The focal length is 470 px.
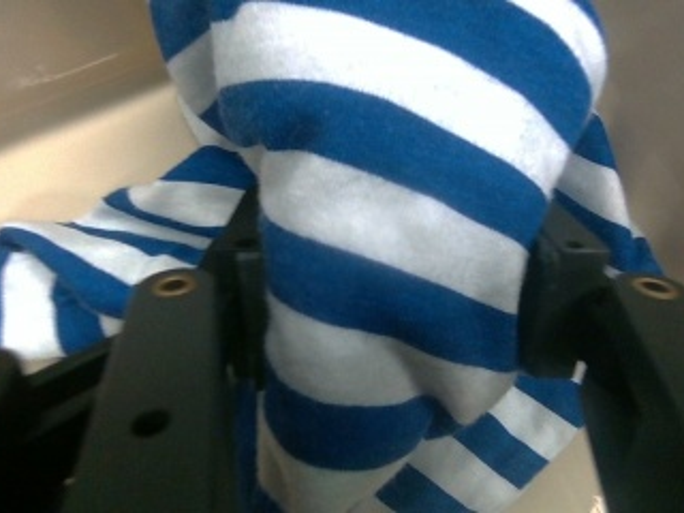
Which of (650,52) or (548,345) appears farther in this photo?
(650,52)

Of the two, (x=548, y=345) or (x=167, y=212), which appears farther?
(x=167, y=212)

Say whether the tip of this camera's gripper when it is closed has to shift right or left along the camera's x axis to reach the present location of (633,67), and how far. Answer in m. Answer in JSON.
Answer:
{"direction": "right", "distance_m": 0.091}

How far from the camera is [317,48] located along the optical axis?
2.72 inches

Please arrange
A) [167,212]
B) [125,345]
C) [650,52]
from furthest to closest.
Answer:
[650,52] → [167,212] → [125,345]

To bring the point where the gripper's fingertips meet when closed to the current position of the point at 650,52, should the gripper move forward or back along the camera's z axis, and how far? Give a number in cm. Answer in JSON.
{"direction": "forward", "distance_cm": 4.5}

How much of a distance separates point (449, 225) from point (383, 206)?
0.01 m

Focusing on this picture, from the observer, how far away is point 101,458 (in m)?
0.05

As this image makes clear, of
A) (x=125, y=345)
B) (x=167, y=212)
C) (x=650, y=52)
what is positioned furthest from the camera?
(x=650, y=52)

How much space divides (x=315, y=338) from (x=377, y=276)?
0.01 metres

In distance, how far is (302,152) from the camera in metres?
0.07

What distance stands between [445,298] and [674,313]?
3.6 centimetres

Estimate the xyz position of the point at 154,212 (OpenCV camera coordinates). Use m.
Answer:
(-0.053, -0.012, 0.132)

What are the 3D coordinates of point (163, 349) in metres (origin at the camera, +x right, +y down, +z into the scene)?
(-0.024, 0.013, 0.063)

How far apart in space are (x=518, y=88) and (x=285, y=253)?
4.5 centimetres

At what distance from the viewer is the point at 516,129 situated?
73 mm

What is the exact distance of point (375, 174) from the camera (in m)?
0.07

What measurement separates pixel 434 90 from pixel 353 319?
0.04 m

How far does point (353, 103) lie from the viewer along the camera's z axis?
69mm

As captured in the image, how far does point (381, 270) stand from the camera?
7.2 centimetres

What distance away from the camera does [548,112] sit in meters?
0.07

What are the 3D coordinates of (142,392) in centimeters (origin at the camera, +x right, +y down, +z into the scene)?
(-2.4, 1.6, 5.7)

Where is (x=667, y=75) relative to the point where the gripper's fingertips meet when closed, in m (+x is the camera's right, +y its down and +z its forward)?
(0.102, -0.057, 0.045)

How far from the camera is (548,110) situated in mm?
75

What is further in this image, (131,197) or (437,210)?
(131,197)

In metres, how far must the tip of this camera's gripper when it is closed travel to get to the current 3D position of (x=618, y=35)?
0.12
